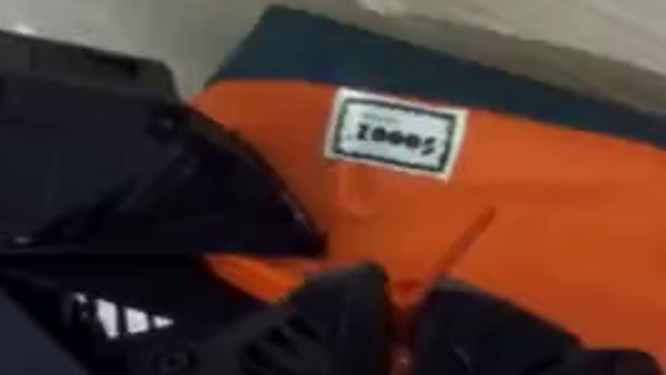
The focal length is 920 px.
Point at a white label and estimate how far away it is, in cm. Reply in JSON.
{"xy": [393, 132], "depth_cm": 25.4}
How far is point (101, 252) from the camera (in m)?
0.210
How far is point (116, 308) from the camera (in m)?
0.220
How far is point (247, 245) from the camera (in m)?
0.227
